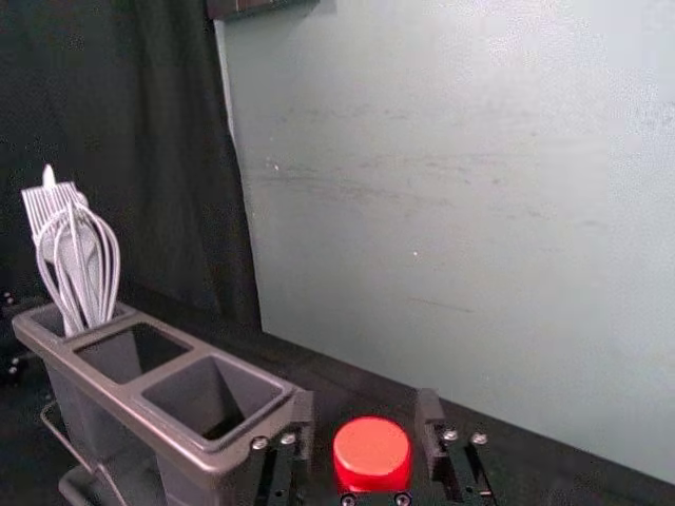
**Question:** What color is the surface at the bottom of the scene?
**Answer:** Black

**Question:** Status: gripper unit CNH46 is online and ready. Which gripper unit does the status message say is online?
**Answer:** The status message says gripper unit CNH46 is online.

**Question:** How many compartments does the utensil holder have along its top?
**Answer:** Three compartments

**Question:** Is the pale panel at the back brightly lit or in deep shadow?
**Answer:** Brightly lit

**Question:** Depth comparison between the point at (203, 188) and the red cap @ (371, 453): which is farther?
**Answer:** The point at (203, 188) lies farther out.

